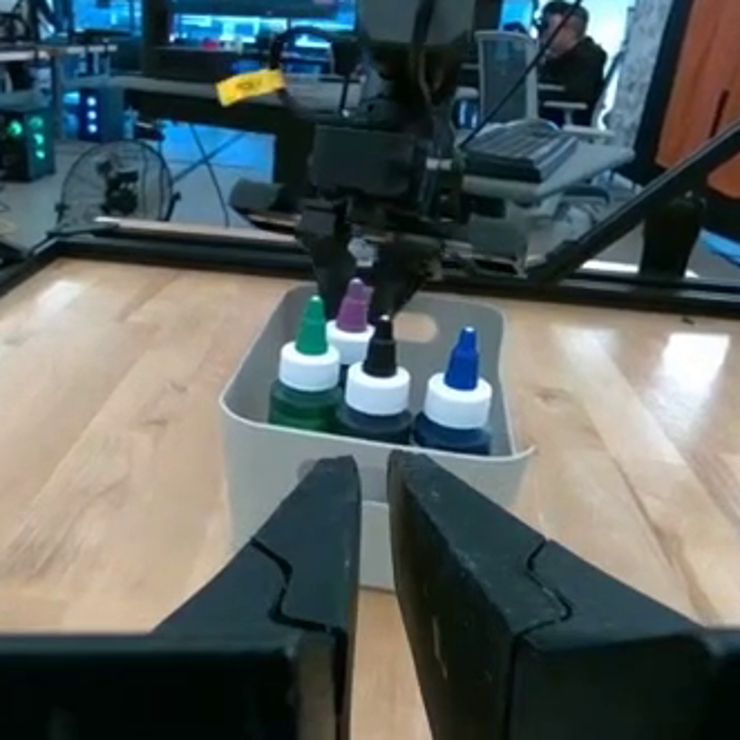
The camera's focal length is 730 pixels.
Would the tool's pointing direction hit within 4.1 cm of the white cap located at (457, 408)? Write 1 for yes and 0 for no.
0
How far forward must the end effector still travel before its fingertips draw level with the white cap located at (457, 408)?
Approx. 182 mm.
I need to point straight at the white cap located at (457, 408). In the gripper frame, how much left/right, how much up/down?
Right: 55 mm; down: 74 mm.
